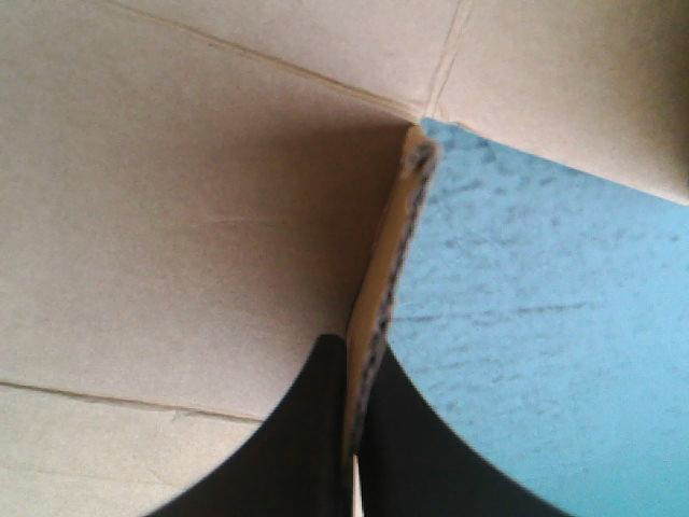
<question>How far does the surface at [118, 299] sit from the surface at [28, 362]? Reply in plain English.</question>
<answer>The segment joining the surface at [28, 362] and the surface at [118, 299] has a length of 2.9 cm.</answer>
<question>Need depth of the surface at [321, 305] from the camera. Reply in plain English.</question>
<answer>Measured from the camera, the surface at [321, 305] is 15.9 cm away.</answer>
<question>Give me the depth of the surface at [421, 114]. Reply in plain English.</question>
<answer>The depth at the surface at [421, 114] is 14.5 cm.</answer>
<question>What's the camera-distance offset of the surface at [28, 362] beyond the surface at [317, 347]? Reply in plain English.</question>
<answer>The extra depth of the surface at [28, 362] over the surface at [317, 347] is 3.4 cm.</answer>
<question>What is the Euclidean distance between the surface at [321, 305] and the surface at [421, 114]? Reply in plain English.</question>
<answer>The 3D distance between the surface at [321, 305] and the surface at [421, 114] comes to 6.2 cm.</answer>
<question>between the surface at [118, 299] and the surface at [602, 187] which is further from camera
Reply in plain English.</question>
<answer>For the surface at [118, 299] versus the surface at [602, 187], the deeper object is the surface at [602, 187].</answer>
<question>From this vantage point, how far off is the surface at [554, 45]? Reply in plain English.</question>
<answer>The camera sees the surface at [554, 45] at a depth of 14.6 cm.</answer>
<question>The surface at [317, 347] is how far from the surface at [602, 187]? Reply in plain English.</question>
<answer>In the real scene, the surface at [602, 187] and the surface at [317, 347] are separated by 11.1 cm, point to point.</answer>
